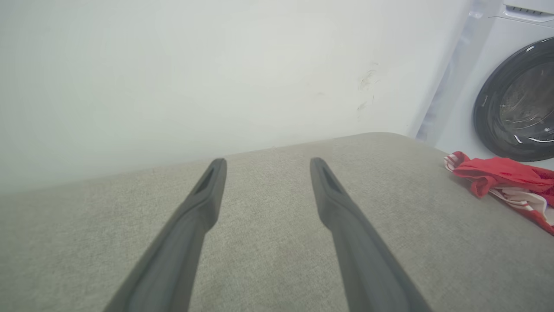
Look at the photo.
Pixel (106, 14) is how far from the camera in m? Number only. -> 0.329
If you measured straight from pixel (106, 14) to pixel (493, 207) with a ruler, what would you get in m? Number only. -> 0.688
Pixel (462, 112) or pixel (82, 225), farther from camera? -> pixel (462, 112)
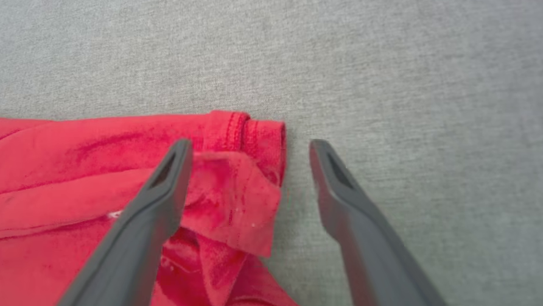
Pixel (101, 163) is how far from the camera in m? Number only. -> 0.155
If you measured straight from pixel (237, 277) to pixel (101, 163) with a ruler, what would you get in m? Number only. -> 0.096
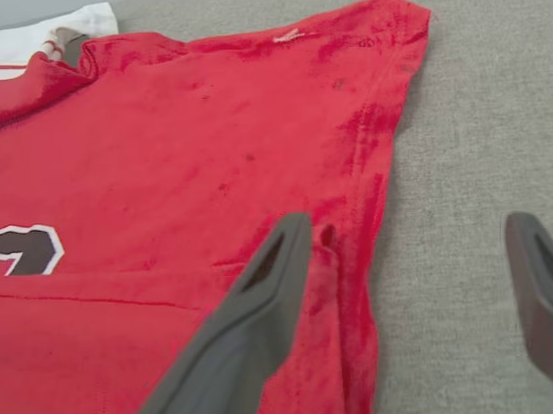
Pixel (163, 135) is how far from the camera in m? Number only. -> 0.264
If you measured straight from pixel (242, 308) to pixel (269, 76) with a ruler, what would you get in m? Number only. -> 0.203
